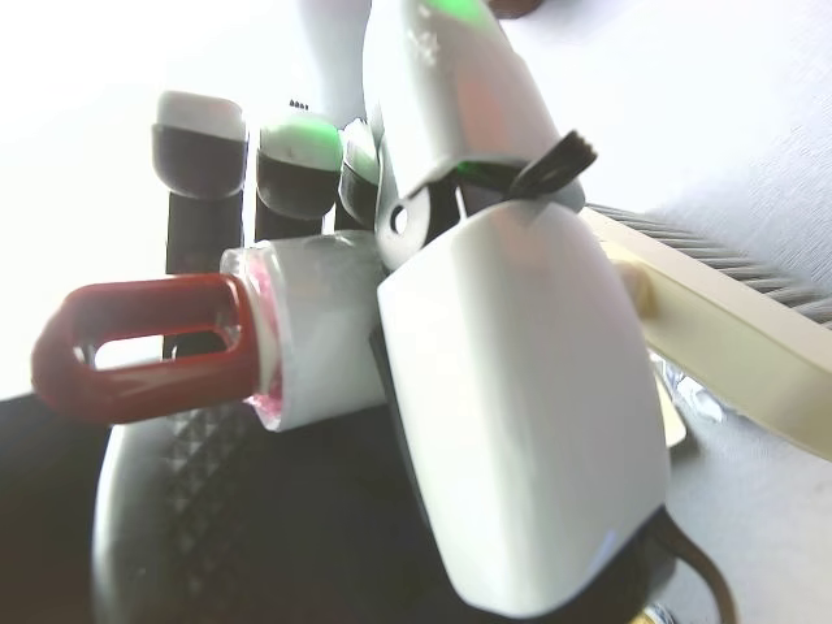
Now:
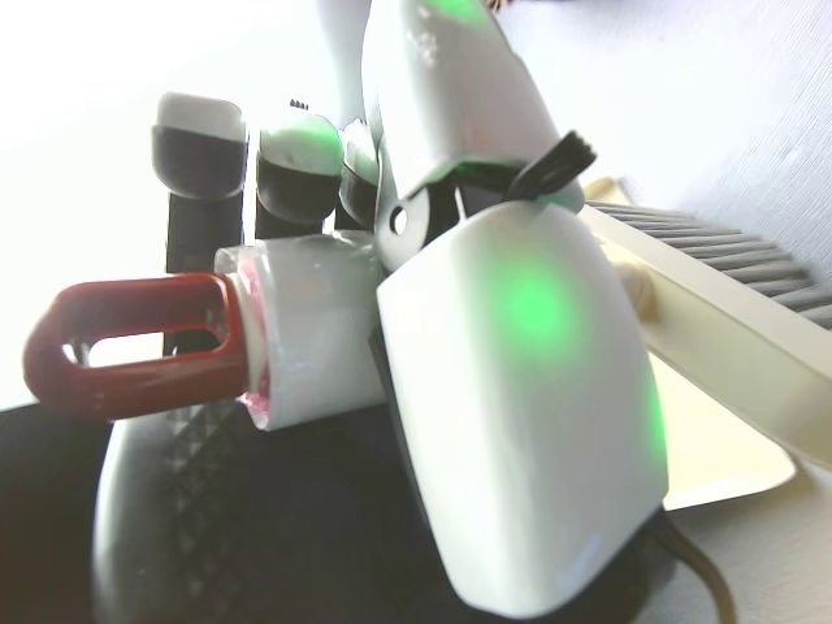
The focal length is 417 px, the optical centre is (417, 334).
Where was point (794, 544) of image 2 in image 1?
[698, 499]
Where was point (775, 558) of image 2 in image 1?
[686, 511]
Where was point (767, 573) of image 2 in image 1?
[681, 524]
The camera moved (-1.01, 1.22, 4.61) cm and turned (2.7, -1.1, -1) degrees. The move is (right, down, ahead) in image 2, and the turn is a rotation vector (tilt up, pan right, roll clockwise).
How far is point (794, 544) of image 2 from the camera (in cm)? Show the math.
Match in image 1: (698, 499)
Lens distortion: too large to triangulate
Depth: about 18.6 cm
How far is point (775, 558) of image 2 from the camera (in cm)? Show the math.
Match in image 1: (686, 511)
Lens distortion: too large to triangulate
Depth: about 19.6 cm
